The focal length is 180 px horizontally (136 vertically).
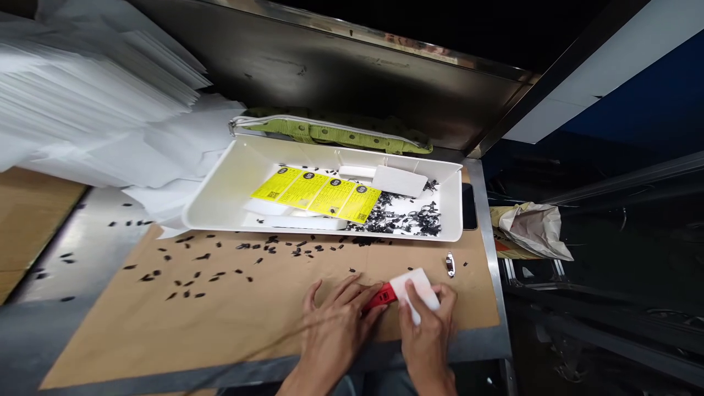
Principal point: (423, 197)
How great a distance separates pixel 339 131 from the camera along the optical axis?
27.6 cm

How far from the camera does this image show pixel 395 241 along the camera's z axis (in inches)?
13.55

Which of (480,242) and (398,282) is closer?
(398,282)

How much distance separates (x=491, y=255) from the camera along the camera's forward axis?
374 mm

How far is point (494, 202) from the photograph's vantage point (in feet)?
3.913

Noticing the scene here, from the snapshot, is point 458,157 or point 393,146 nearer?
point 393,146

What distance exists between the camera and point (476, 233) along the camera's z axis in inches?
15.36

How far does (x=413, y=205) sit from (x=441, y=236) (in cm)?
10.2

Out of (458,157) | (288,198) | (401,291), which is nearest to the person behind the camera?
(401,291)

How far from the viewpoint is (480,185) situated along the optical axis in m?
0.450

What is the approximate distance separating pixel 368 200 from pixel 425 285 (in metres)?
0.215

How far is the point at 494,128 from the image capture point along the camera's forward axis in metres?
0.396

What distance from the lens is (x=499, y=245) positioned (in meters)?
0.843

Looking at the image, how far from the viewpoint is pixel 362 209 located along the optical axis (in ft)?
1.086

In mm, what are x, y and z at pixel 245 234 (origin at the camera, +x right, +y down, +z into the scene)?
(-300, 84, 303)

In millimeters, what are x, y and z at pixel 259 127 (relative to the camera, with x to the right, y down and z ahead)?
(-232, -130, 253)

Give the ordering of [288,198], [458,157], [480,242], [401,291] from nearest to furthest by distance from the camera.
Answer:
[401,291], [288,198], [480,242], [458,157]

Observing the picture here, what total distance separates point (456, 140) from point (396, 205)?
0.891 ft

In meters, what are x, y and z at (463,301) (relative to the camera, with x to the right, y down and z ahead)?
(0.068, 0.238, 0.310)

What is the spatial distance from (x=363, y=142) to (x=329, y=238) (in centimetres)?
23.0

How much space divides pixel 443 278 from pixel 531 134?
1.573 feet

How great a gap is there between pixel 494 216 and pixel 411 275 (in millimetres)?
475

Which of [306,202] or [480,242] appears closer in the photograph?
[306,202]
